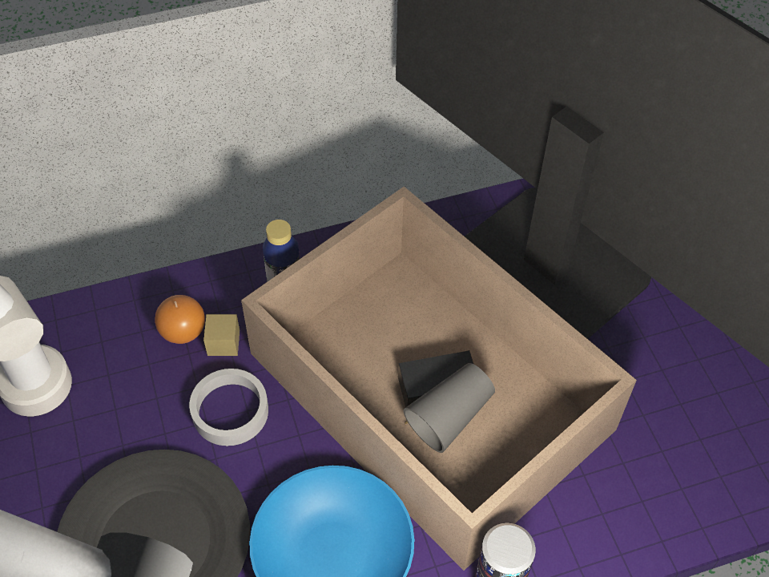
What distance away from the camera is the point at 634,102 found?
43.89 inches

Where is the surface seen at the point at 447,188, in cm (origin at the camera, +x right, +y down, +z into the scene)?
(10.5, -16.6, 176.8)

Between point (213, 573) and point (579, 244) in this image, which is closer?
point (213, 573)

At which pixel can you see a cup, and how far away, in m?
[449,406], 1.200 m

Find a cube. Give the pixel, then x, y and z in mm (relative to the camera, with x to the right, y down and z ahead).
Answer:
(222,335), at (-200, 58, 1307)

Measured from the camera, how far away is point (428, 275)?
1.403 m

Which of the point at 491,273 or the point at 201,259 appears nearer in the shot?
the point at 491,273

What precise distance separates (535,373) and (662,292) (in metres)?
0.218

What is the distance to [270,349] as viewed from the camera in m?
1.261

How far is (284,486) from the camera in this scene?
1.191 m

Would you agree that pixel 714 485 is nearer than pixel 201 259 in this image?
Yes

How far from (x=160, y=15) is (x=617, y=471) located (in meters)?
0.788

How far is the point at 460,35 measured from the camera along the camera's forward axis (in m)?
1.282

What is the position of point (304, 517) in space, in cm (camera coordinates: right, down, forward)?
(-9.1, 26.0, 120.4)

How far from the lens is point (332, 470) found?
1.204 meters

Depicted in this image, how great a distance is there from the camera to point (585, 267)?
4.616 feet

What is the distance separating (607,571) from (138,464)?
0.548 metres

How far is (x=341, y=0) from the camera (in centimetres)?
137.7

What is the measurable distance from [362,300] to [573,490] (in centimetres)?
36.2
